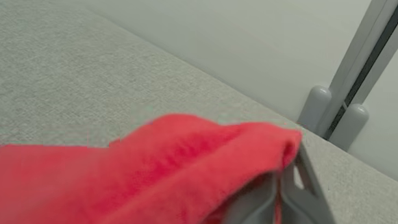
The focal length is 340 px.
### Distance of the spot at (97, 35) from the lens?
About 365 millimeters

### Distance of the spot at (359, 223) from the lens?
About 224 millimeters

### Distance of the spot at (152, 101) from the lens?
About 294 millimeters

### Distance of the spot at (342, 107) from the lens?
About 548 millimeters

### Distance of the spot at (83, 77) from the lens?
About 304 millimeters

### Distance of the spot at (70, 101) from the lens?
About 278 millimeters

